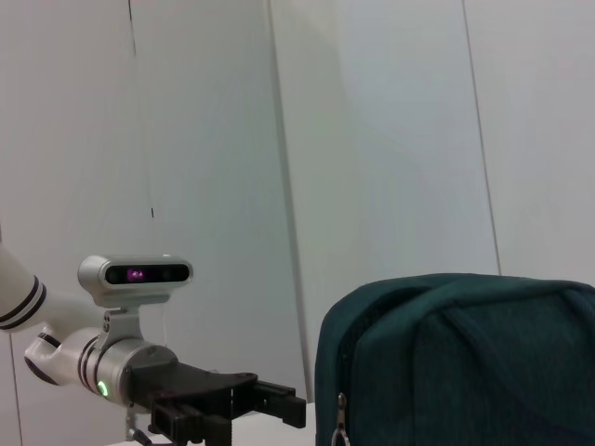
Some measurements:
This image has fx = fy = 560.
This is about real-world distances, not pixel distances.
* **pixel (x=163, y=95) to pixel (x=126, y=183) straight line:** 0.24 m
* **pixel (x=261, y=357) to pixel (x=231, y=347) straight line:** 0.08 m
* **pixel (x=89, y=243) to pixel (x=310, y=279) straight line:** 0.53 m
